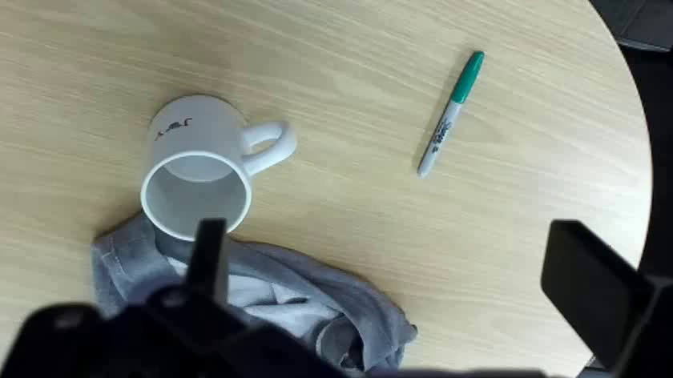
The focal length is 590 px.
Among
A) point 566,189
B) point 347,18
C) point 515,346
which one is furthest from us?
point 515,346

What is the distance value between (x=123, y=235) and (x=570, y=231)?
0.496m

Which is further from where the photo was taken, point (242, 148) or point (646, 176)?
point (646, 176)

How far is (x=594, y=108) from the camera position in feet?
2.014

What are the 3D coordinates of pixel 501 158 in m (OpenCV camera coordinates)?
(0.168, -0.031, 0.625)

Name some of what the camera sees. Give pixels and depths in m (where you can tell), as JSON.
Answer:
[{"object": "mug", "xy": [197, 160]}, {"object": "grey garment", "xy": [309, 295], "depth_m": 0.630}, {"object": "marker", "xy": [449, 114], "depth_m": 0.573}]

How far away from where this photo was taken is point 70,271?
2.021 feet

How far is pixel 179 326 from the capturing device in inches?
4.14

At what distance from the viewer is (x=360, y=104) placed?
1.850 feet

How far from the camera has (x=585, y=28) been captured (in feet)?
1.863

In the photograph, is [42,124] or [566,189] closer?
[42,124]

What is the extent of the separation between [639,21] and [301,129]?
1.133 m

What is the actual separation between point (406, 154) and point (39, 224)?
382mm

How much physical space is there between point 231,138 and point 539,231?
37.8 cm

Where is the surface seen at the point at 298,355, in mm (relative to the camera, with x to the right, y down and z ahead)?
(-6, 26, 92)

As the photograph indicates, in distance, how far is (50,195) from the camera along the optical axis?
56.1 cm

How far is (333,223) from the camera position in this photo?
0.631m

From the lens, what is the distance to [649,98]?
3.156 ft
